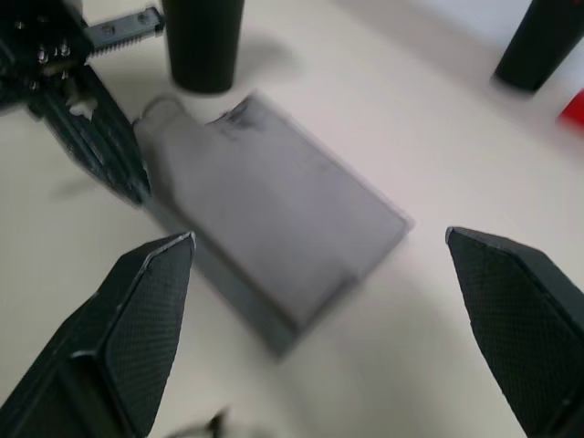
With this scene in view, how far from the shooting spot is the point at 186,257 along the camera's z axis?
0.311ft

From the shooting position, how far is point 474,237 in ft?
0.292

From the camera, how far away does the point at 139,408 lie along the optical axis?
65mm

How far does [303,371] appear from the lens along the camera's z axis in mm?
181

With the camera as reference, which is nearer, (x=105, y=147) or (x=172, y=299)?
(x=172, y=299)

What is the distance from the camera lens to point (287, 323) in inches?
7.72

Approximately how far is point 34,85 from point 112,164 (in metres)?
0.057

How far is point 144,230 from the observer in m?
0.210

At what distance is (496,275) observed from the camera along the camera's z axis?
0.078 m

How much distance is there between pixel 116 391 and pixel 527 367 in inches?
2.92

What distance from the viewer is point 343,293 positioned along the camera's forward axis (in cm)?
20.9

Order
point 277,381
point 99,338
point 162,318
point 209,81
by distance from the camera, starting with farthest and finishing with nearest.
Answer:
point 209,81
point 277,381
point 162,318
point 99,338

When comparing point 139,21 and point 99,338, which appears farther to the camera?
point 139,21

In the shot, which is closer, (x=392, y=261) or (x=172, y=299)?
(x=172, y=299)

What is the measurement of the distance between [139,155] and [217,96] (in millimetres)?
158

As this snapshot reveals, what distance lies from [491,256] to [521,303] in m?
0.014

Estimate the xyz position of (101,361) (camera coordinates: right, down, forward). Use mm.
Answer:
(-29, 22, 56)

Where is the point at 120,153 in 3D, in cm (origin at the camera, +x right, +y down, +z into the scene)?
(-8.6, -3.3, 18.6)

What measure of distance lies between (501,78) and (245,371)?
0.488 metres

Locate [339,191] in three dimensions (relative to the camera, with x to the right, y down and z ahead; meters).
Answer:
(0.036, -0.019, 0.251)

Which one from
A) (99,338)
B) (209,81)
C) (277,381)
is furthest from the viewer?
(209,81)

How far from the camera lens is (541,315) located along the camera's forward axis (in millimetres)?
64

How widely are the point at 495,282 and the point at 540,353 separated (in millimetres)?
18
